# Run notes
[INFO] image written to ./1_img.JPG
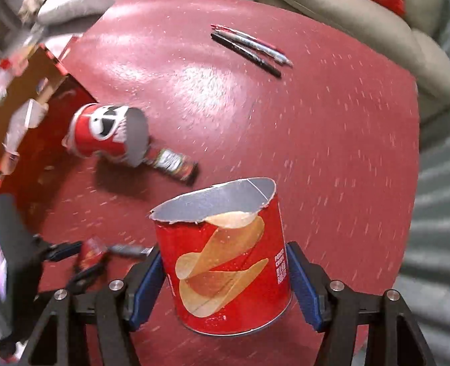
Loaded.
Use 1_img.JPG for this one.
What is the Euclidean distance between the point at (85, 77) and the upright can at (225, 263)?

385 mm

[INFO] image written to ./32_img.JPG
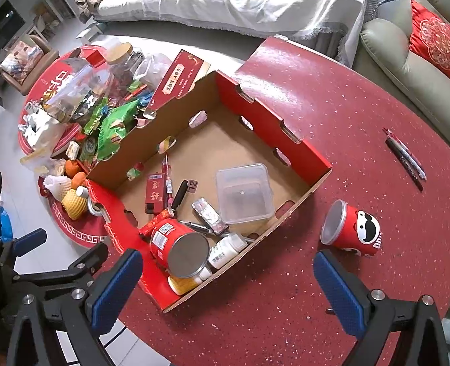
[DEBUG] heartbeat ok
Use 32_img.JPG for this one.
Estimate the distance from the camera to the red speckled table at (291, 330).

252 mm

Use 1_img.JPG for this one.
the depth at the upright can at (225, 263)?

69 mm

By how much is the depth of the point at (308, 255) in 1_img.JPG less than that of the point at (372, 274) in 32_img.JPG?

64 mm

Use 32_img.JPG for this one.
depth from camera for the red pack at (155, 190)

319 mm

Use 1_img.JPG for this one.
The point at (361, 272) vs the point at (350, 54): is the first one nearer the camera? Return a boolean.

true

